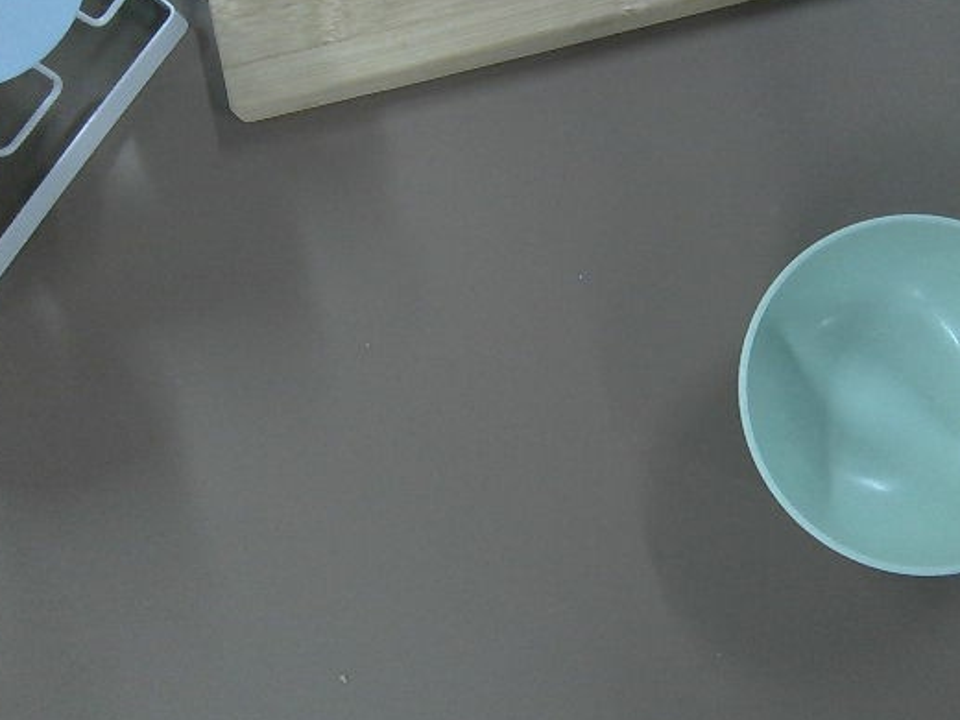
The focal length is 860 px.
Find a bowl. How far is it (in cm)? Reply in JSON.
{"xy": [922, 383], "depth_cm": 37.7}
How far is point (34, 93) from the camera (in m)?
0.389
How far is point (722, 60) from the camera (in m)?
0.396
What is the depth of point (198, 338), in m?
0.387
